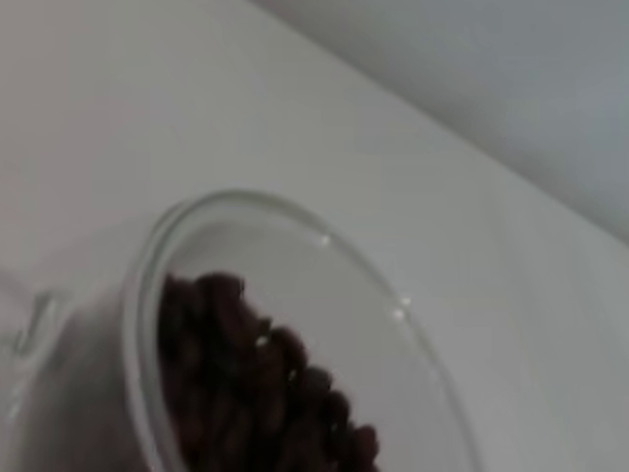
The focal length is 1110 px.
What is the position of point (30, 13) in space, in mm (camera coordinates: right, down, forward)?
(-78, -61, 313)

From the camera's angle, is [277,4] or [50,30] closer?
[50,30]

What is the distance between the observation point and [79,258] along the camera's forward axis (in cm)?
27.5

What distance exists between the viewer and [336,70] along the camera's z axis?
447 millimetres

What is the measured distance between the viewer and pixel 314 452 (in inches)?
7.80

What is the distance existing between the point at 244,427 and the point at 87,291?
9.1 cm

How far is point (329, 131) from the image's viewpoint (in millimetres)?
413

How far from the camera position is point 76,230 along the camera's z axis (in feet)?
0.919

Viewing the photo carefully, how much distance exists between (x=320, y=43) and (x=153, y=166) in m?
0.162

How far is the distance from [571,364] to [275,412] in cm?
30.5

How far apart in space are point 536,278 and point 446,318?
4.05 inches

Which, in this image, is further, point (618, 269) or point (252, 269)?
point (618, 269)

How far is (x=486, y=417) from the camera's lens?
1.288ft

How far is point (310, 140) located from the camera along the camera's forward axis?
1.306 ft

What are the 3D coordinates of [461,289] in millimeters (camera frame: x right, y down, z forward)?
(57, 21, 430)

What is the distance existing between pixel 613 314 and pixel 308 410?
1.233ft

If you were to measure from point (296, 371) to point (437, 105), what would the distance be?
0.321 meters

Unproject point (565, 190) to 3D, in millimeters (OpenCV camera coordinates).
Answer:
(133, -24, 586)

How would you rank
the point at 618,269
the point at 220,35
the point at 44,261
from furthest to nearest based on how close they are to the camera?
the point at 618,269 → the point at 220,35 → the point at 44,261

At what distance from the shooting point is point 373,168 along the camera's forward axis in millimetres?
426

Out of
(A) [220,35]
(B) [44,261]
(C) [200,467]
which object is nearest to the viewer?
(C) [200,467]

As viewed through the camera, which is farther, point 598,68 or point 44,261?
point 598,68

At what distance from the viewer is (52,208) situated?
27.8cm
